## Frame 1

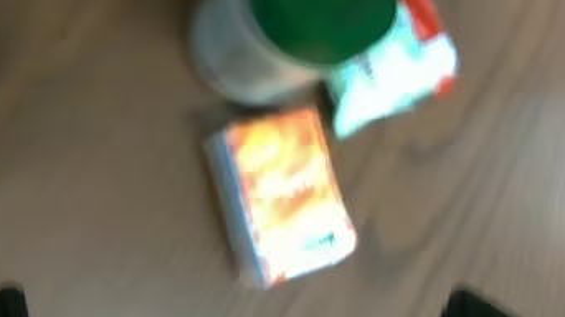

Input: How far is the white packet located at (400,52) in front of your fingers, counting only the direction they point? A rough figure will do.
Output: 225 mm.
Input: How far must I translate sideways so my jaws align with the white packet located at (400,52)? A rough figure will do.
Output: 98 mm right.
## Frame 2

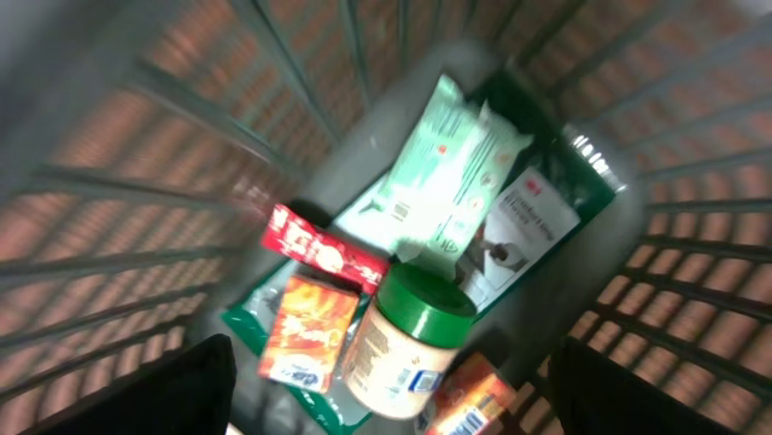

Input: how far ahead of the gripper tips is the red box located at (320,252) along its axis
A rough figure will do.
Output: 179 mm.
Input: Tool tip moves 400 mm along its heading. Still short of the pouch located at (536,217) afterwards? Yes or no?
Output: No.
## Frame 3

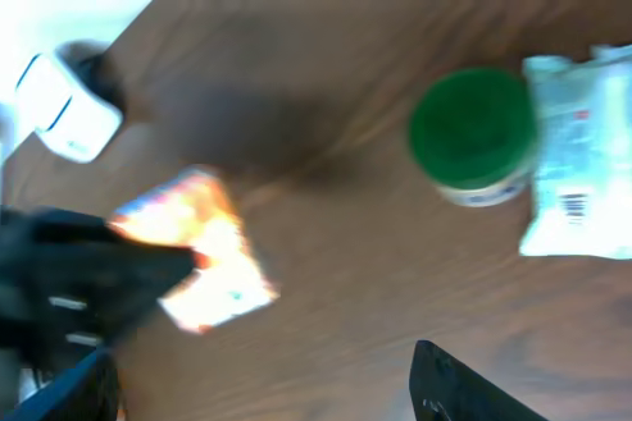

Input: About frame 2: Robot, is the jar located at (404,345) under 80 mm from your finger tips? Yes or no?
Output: No.
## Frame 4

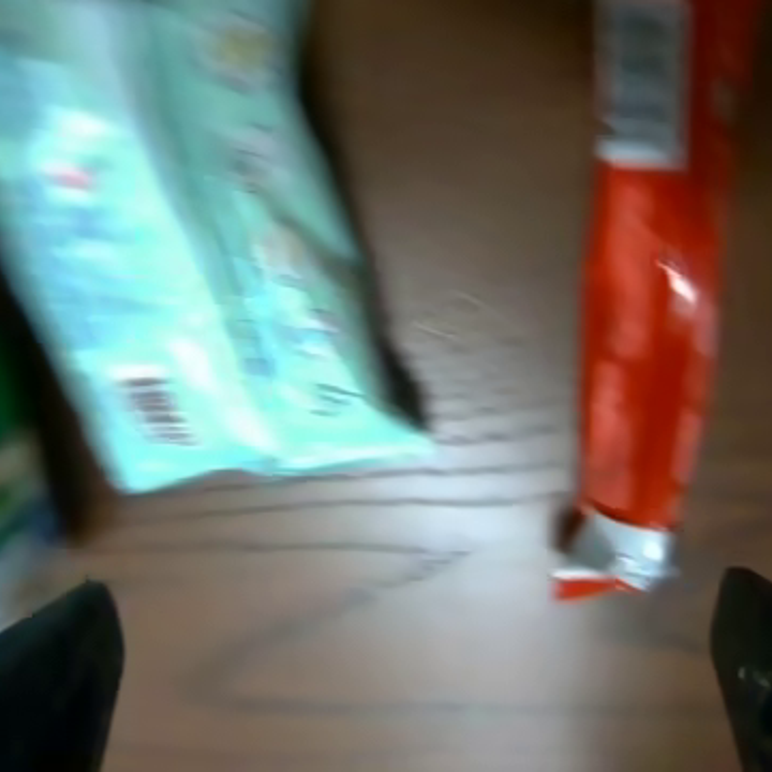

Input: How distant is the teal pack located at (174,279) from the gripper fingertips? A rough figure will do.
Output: 89 mm.
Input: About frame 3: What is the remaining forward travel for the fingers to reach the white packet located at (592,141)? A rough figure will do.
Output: 170 mm.
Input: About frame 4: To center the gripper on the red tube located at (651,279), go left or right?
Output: Right.
